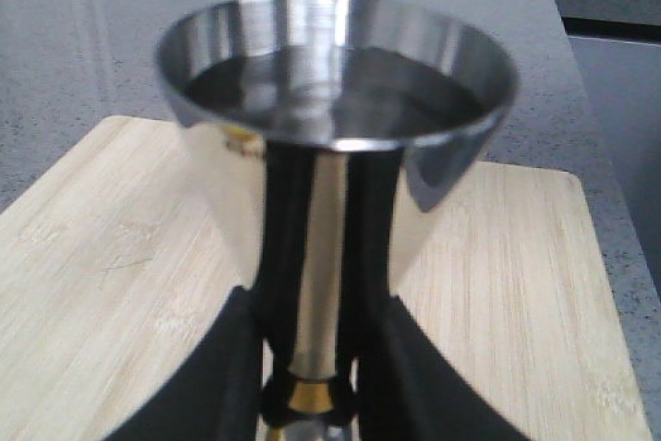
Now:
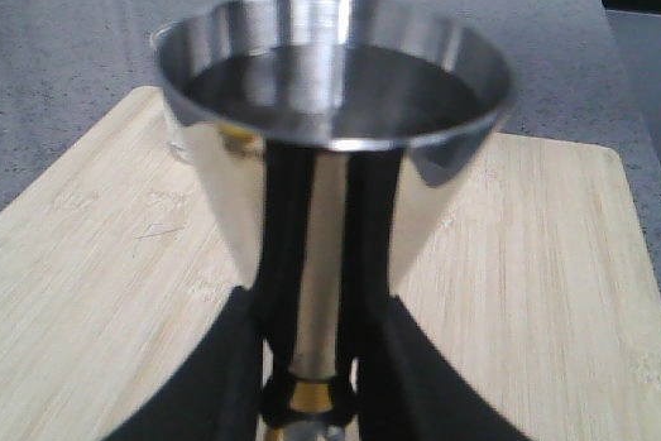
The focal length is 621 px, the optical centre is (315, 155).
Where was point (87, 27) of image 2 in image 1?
[59, 55]
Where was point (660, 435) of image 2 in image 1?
out of view
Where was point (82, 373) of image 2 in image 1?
[47, 409]
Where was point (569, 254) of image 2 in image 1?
[531, 279]
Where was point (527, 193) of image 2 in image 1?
[491, 219]
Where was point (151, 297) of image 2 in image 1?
[118, 330]
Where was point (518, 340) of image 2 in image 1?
[482, 365]
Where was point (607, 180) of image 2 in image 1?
[568, 204]
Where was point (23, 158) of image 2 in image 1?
out of view
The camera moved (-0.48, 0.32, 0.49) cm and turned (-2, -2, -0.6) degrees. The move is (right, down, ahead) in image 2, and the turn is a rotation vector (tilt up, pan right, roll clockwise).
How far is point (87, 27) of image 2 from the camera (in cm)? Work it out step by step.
In image 1: (59, 55)
Lens distortion: small
Corrected for the turn = (59, 55) rotated by (2, 2, 0.6) degrees = (84, 32)
Parallax in y = 32 - 27 = 5 px, too small to triangulate
Depth ≈ 50.7 cm
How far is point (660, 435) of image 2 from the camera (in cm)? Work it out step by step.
In image 1: out of view, so can't triangulate
Depth ≈ 19.6 cm
